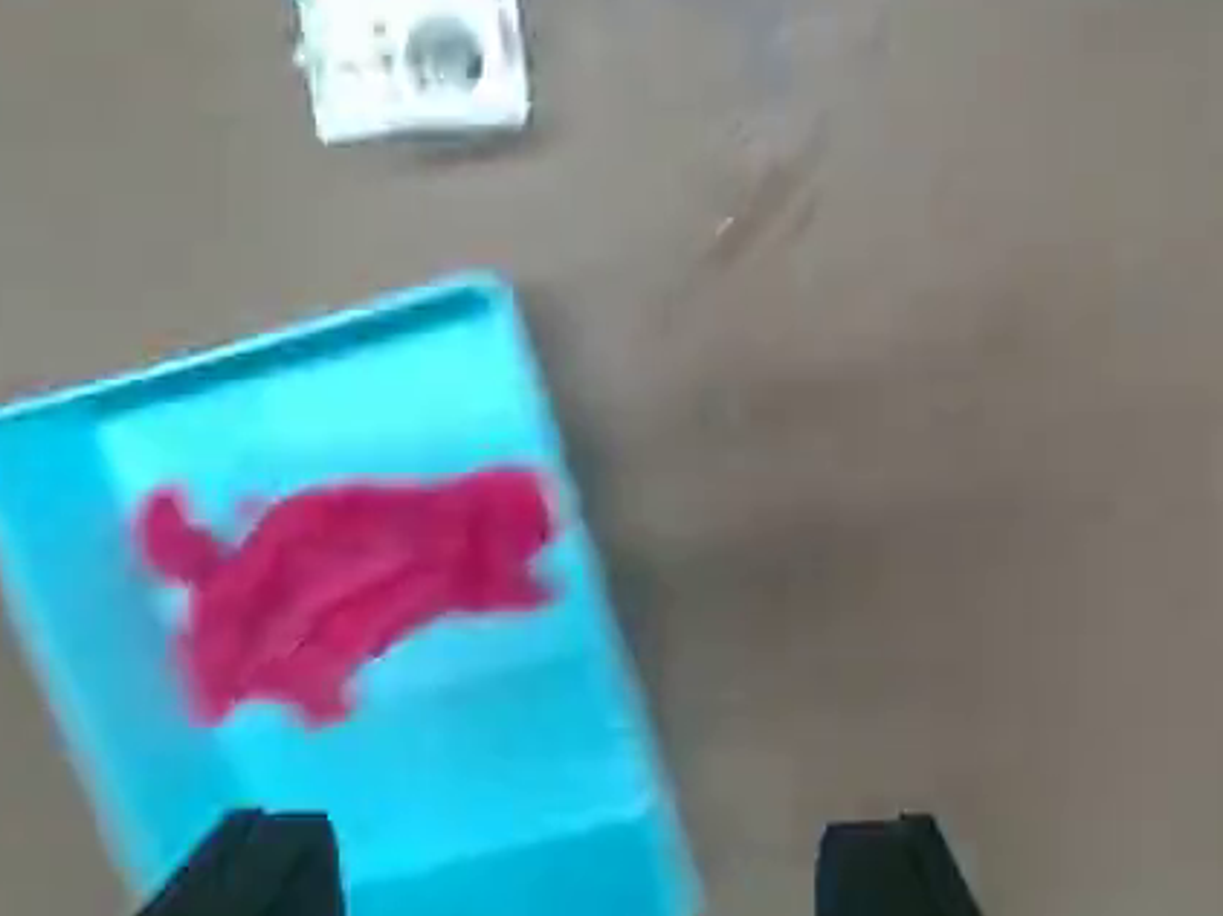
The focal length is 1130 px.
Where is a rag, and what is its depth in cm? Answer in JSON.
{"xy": [352, 575], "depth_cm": 53.9}
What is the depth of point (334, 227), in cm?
54.3
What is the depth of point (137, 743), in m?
0.527
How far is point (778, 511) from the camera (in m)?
0.585
